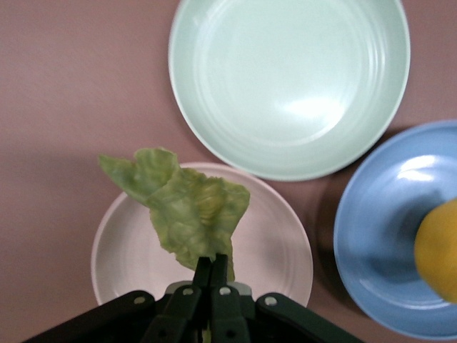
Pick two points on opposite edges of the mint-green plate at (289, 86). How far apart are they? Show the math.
True size ≈ 19.0 cm
Edges: (173, 90), (403, 90)
Apparent size = 403 - 173 = 230 px
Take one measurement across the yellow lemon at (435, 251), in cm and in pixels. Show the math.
True size ≈ 6.9 cm
Edges: (435, 207), (435, 291)
Apparent size = 291 - 207 = 84 px
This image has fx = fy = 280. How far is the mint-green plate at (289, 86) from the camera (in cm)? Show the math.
Distance = focal length * true size / apparent size = 280 * 19.0 / 230 = 23.1 cm
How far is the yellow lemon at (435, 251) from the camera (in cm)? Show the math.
Distance = focal length * true size / apparent size = 280 * 6.9 / 84 = 23.0 cm
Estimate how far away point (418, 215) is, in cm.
26.0
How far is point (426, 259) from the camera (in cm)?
22.6
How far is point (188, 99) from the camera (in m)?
0.235
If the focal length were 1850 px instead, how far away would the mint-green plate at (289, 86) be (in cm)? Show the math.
Distance = focal length * true size / apparent size = 1850 * 19.0 / 230 = 152.8 cm
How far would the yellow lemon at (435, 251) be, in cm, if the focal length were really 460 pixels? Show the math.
Distance = focal length * true size / apparent size = 460 * 6.9 / 84 = 37.8 cm
